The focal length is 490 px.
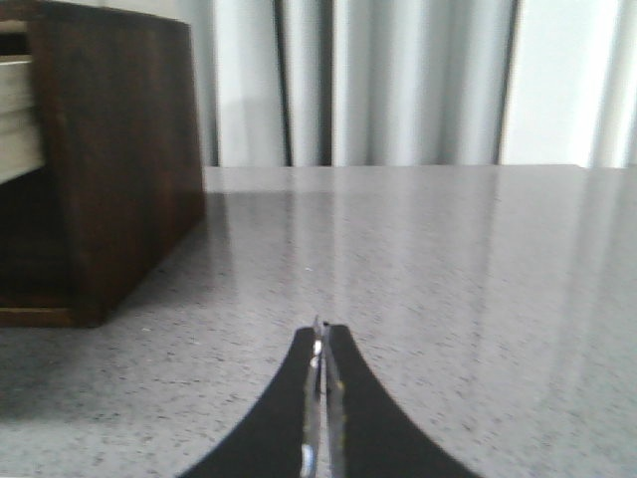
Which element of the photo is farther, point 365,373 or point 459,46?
point 459,46

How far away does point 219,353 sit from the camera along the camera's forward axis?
1.016 ft

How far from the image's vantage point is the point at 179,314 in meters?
0.36

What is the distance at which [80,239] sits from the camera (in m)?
0.32

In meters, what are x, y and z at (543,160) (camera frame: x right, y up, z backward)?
(0.339, 0.104, -0.750)

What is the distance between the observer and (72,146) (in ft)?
1.00

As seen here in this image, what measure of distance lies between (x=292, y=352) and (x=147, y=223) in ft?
1.13

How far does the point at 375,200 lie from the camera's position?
0.61m

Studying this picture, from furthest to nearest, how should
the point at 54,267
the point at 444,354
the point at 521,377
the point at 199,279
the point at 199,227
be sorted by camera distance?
1. the point at 199,227
2. the point at 199,279
3. the point at 54,267
4. the point at 444,354
5. the point at 521,377

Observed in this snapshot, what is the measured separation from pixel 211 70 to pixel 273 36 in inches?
4.17

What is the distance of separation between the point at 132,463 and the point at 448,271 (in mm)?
276

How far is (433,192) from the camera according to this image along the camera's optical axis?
0.63 meters

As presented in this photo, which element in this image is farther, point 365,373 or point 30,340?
point 30,340

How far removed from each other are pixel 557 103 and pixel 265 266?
0.53 m

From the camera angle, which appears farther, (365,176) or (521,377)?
(365,176)

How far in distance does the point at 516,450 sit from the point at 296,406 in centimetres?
19.4

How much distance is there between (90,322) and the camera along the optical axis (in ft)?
1.11

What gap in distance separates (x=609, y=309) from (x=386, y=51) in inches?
19.46

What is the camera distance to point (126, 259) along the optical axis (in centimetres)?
37.6

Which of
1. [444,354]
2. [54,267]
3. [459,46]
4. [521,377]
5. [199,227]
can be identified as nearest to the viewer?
[521,377]

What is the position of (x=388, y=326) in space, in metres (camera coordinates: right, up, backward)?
(0.045, -0.066, -0.333)

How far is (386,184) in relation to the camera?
2.222ft

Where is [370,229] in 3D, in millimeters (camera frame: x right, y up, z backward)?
(51, -1, -513)
